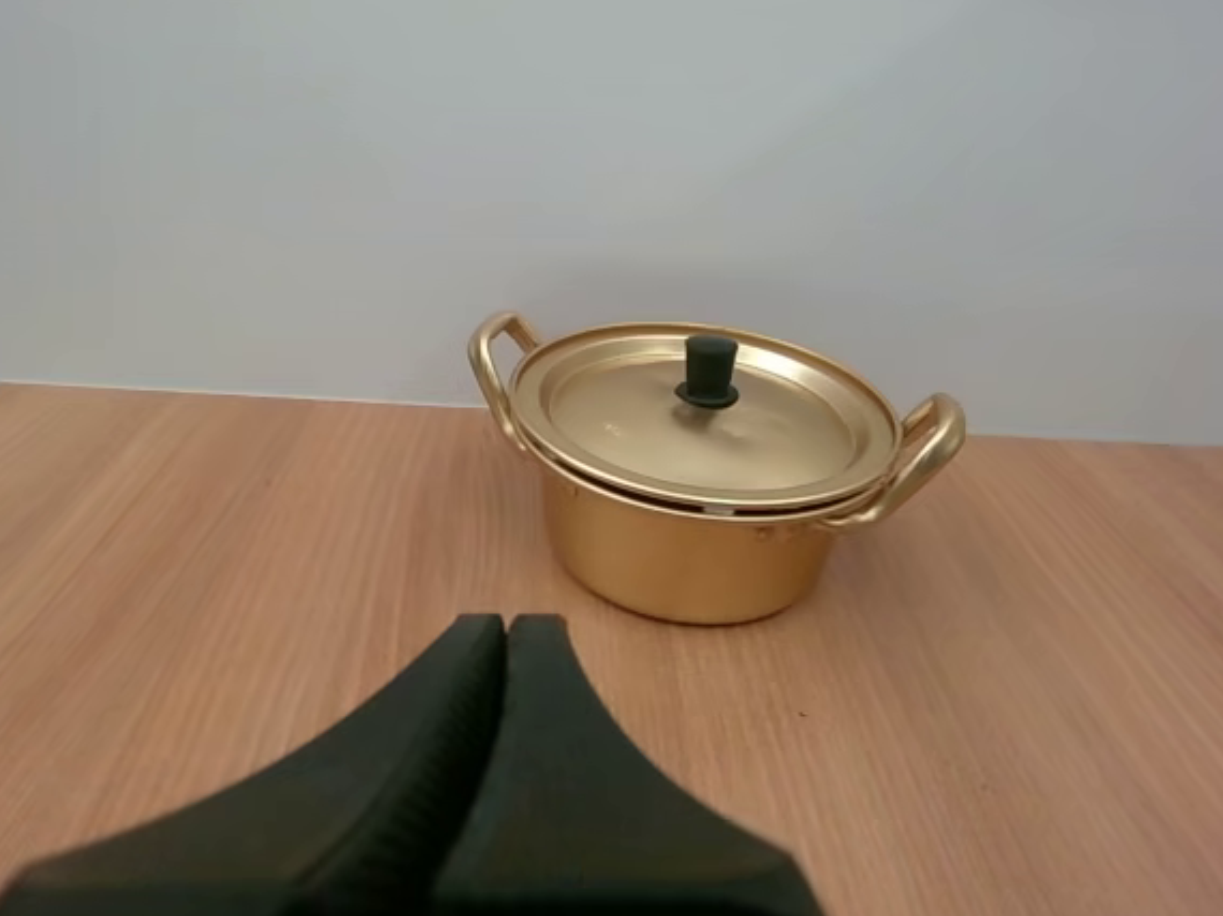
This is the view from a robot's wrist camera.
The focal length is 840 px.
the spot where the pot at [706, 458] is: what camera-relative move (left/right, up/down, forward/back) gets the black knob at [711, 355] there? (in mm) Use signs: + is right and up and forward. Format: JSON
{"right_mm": -5, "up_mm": -42, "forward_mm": -24}

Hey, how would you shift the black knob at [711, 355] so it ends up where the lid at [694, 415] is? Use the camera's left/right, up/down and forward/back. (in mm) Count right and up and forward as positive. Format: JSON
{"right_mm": -7, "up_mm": -25, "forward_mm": 1}

